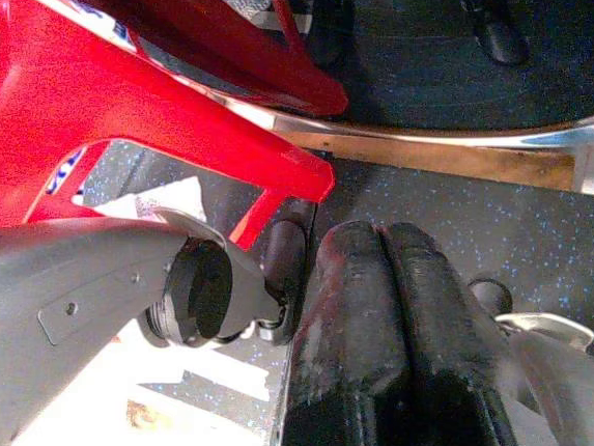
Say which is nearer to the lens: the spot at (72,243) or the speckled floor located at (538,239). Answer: the spot at (72,243)
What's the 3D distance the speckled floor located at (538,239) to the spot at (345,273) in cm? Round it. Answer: 58 cm
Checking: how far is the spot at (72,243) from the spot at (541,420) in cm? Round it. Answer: 20 cm
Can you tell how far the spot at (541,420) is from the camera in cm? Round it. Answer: 5 cm
